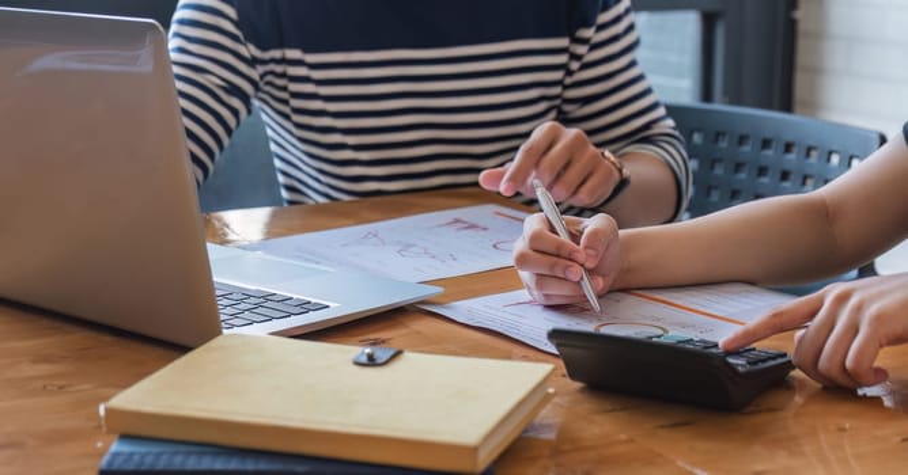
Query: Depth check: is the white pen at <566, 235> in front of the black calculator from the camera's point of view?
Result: No
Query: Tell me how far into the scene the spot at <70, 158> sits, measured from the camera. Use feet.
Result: 4 feet
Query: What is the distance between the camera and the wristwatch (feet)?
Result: 6 feet
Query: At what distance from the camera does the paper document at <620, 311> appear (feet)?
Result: 5 feet
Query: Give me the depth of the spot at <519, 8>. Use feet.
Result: 6 feet
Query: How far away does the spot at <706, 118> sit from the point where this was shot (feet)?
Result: 7 feet
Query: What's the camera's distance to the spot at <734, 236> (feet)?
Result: 5 feet
